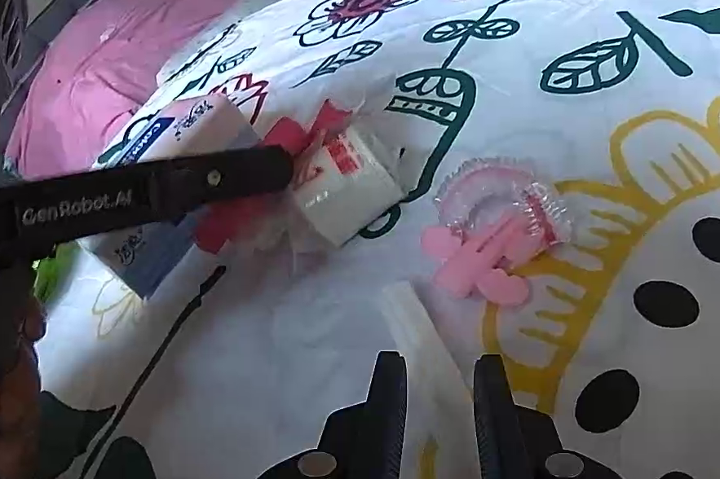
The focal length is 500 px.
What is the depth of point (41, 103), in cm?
140.6
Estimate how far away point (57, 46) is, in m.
1.537
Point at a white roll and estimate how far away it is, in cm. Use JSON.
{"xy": [346, 187], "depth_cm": 19.3}
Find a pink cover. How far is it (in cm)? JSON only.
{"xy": [101, 66], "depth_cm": 132.1}
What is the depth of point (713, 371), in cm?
12.2
